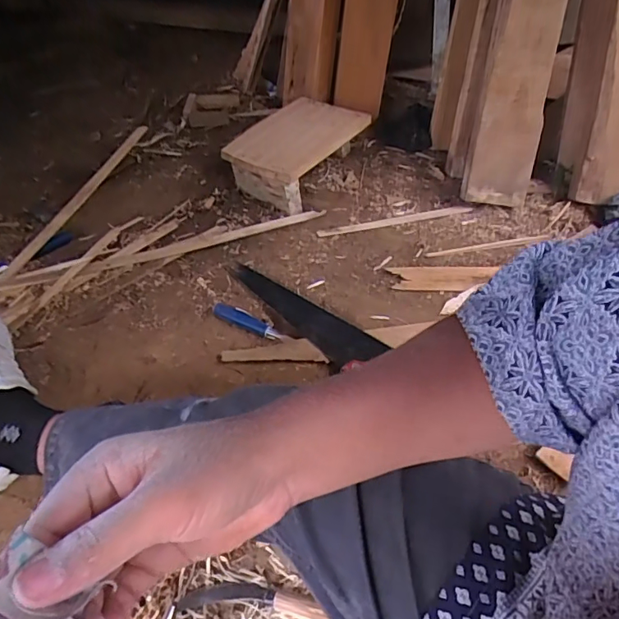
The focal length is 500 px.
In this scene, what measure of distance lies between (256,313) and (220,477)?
678mm

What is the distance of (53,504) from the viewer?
231 millimetres

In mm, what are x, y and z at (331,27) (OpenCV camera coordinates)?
(54, -702, 1242)

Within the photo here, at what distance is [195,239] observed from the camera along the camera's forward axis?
1.05 m

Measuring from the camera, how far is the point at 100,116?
1631mm

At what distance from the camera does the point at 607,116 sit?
115.7cm

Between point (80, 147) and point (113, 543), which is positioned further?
point (80, 147)

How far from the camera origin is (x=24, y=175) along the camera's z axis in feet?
4.37

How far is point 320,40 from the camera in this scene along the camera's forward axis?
1.23 metres

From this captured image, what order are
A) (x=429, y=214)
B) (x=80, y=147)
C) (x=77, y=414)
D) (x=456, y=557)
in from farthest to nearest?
(x=80, y=147)
(x=429, y=214)
(x=77, y=414)
(x=456, y=557)

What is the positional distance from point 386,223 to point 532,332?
0.80 meters

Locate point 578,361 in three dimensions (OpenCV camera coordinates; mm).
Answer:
(159, 31, 295)

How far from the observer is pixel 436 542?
0.44 metres

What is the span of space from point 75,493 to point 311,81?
127.5 centimetres

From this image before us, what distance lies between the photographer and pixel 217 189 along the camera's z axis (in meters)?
1.19

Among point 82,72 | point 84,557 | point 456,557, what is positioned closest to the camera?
point 84,557

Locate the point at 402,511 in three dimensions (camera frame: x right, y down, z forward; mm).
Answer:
(84, 181, 448)

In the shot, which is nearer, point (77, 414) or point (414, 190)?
point (77, 414)

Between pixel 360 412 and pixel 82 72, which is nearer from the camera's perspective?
pixel 360 412

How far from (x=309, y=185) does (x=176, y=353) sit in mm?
543

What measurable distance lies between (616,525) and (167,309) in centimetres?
80.1

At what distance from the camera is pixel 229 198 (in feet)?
3.79

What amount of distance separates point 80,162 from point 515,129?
1.15 metres
